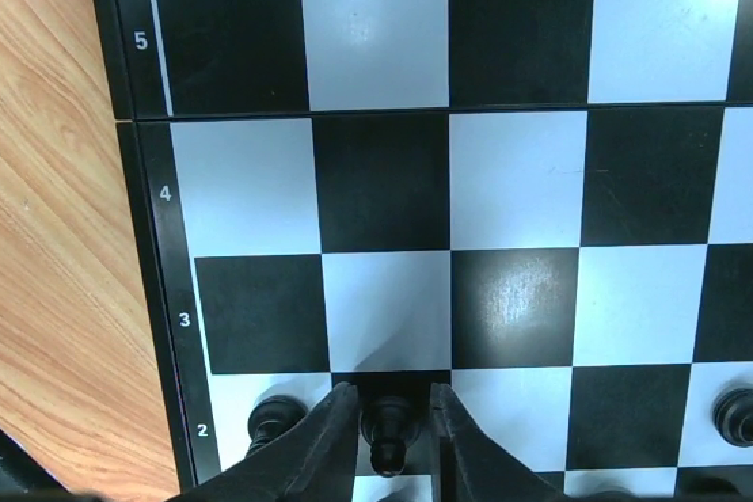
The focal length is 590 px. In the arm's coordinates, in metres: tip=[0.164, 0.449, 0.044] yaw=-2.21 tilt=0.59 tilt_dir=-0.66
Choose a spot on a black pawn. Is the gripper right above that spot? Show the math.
Black pawn: pixel (387, 434)
Spot straight below the gripper: (393, 392)
Gap right in the picture ~ -0.001 m
Gap up in the picture ~ -0.008 m
Picture right, in the arm's axes = (cos(yaw), sin(yaw)) = (cos(-2.21), sin(-2.21)) = (-0.597, -0.803)
Picture up, in the arm's axes = (-sin(yaw), cos(yaw)) = (0.803, -0.597)
Move = gap right * picture right + gap up * picture up = -0.001 * (-0.597, -0.803) + (-0.008) * (0.803, -0.597) = (-0.006, 0.006) m
Goal = tip + move = (0.164, 0.449) + (-0.006, 0.006) = (0.158, 0.455) m
Distance to move = sqrt((-0.006)**2 + 0.006**2) = 0.008 m
Lined up (within 0.02 m)? 0.008 < 0.02, so yes
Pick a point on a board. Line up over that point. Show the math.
Board: pixel (647, 174)
Spot straight below the gripper: (393, 392)
Gap right in the picture ~ 0.060 m
Gap up in the picture ~ 0.056 m
Picture right, in the arm's axes = (cos(yaw), sin(yaw)) = (cos(-2.21), sin(-2.21)) = (-0.597, -0.803)
Picture up, in the arm's axes = (-sin(yaw), cos(yaw)) = (0.803, -0.597)
Move = gap right * picture right + gap up * picture up = 0.060 * (-0.597, -0.803) + 0.056 * (0.803, -0.597) = (0.009, -0.082) m
Goal = tip + move = (0.164, 0.449) + (0.009, -0.082) = (0.173, 0.367) m
Distance to move = sqrt(0.009**2 + (-0.082)**2) = 0.082 m
Already lined up (within 0.02 m)? 0.082 >= 0.02, so no
